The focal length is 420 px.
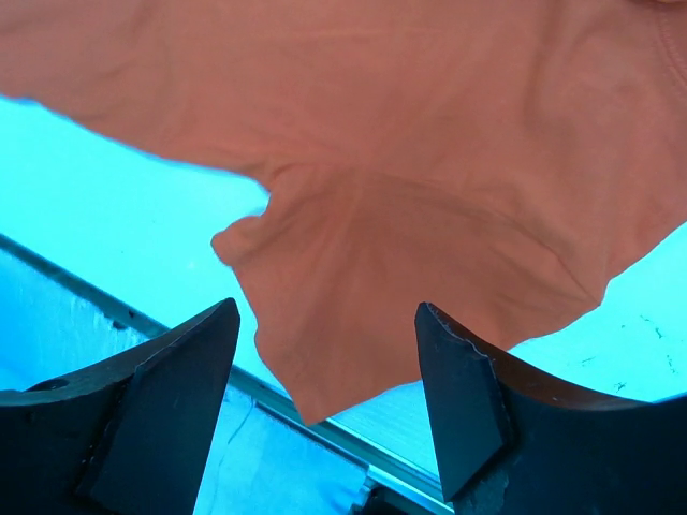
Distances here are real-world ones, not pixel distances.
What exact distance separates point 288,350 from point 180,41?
20.4 cm

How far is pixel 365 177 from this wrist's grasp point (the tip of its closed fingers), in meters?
0.11

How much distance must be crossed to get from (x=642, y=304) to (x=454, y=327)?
6.13 inches

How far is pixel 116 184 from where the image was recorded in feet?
0.96

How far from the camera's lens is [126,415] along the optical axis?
0.07m

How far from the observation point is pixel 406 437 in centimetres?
26.6

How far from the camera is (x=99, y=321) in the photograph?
0.32 meters

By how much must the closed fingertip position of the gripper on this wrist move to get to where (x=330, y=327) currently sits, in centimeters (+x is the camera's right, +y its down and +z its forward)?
(-0.2, 2.3, 11.3)

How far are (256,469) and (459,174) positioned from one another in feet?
0.81

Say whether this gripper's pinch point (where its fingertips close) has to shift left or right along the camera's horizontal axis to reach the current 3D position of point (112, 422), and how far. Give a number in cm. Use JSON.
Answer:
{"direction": "left", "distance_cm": 3.2}

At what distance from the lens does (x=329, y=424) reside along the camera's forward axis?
0.920 ft

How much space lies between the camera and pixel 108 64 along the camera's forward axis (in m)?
0.27

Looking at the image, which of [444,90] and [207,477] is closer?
[444,90]

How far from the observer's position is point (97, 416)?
65 millimetres

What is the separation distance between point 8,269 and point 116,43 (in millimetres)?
204

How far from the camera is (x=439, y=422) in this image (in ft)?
0.38

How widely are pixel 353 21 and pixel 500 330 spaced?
0.19 metres

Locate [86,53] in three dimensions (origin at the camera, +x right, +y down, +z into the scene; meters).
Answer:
(-0.171, -0.140, 0.276)

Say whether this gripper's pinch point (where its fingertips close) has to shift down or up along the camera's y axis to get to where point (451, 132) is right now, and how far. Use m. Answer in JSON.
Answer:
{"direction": "up", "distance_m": 0.086}

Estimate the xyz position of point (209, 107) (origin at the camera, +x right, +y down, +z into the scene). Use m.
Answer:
(-0.083, -0.097, 0.260)

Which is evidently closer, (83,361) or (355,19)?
(355,19)

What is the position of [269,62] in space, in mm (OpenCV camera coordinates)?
(-43, -117, 243)

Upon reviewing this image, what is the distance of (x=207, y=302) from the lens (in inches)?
11.37

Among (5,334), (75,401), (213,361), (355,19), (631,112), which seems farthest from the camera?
(5,334)

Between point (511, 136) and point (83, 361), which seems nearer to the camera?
point (511, 136)

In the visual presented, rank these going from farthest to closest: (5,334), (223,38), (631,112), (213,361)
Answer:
(5,334)
(223,38)
(631,112)
(213,361)

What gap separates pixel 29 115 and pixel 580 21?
1.172 feet
